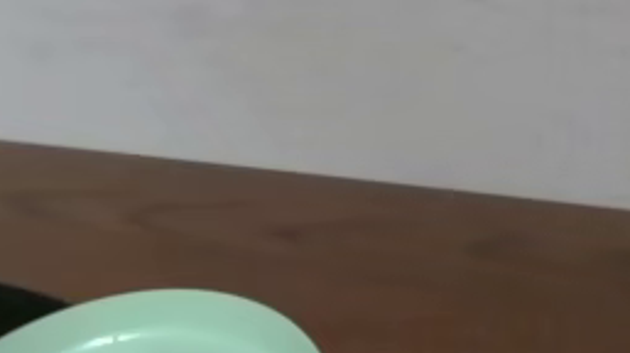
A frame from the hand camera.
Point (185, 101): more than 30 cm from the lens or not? Yes
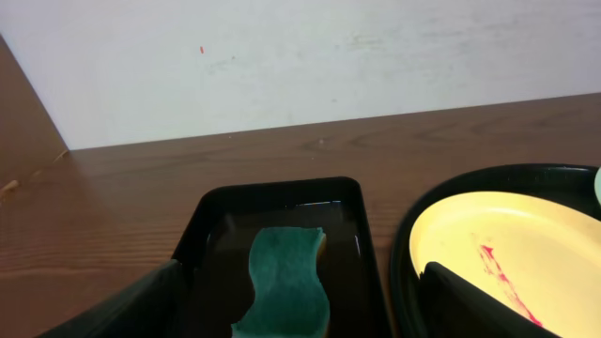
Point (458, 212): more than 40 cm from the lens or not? No
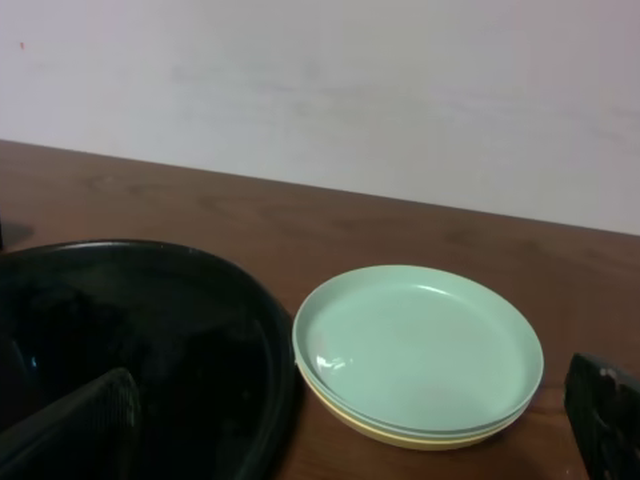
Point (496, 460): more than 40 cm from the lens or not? No
